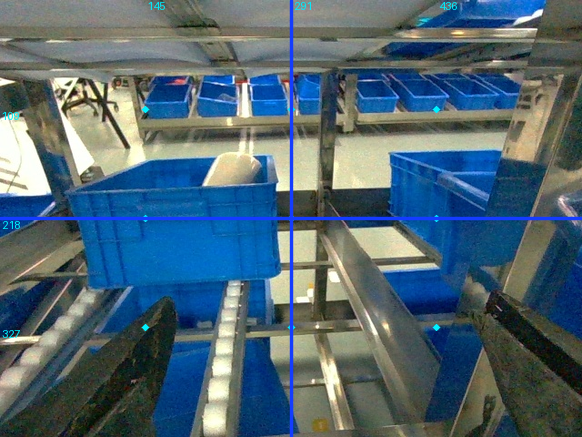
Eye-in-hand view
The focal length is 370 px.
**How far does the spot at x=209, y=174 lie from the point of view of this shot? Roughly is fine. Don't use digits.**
seventy-nine centimetres

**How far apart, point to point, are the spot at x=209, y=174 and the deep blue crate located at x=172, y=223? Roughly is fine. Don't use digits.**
twenty-five centimetres

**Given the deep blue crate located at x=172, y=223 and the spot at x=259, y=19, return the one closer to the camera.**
the spot at x=259, y=19

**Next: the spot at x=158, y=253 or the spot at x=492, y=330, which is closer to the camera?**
the spot at x=492, y=330

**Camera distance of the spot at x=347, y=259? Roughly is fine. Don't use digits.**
seventy-one centimetres

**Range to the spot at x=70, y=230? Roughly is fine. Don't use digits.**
eighty-eight centimetres

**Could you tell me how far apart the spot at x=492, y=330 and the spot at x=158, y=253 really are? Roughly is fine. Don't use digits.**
fifty-five centimetres

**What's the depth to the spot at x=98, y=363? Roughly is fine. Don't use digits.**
seven centimetres

